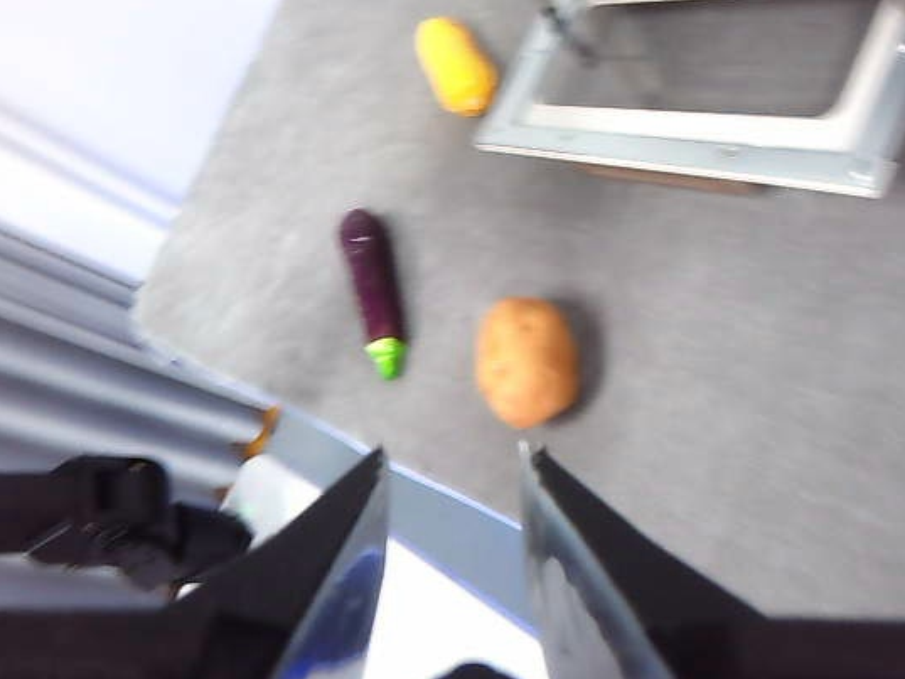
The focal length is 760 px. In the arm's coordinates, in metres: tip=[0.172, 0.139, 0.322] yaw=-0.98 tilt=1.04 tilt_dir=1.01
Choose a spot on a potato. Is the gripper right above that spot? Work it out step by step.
Potato: at (524, 358)
Where the gripper would land: (849, 660)
Gap right in the picture: about -0.135 m
Gap up in the picture: about 0.175 m
Picture right, in the arm's axes = (cos(yaw), sin(yaw)) = (cos(-0.98), sin(-0.98)) = (0.557, -0.830)
Picture up, in the arm's axes = (-sin(yaw), cos(yaw)) = (0.830, 0.557)
Move = gap right * picture right + gap up * picture up = -0.135 * (0.557, -0.830) + 0.175 * (0.830, 0.557) = (0.070, 0.210) m
New position = tip + move = (0.172, 0.139) + (0.070, 0.210) = (0.242, 0.349) m
Length of the move = sqrt(0.070^2 + 0.210^2) = 0.221 m
Lined up (within 0.02 m)? 0.221 >= 0.02, so no
